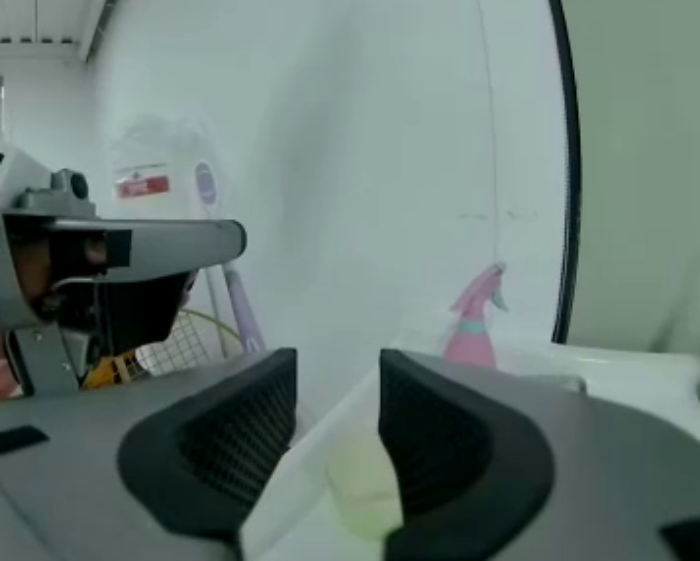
closest between the spot at (432, 6) and the spot at (418, 283) = spot at (432, 6)
camera range to the spot at (204, 79) (cm) = 76.0
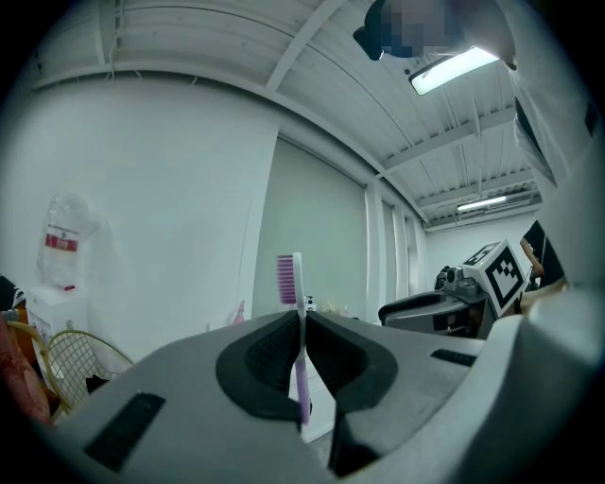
closest between the spot at (210, 239) and the spot at (341, 253) = spot at (210, 239)
camera range to the spot at (318, 234) (cm) = 143.6
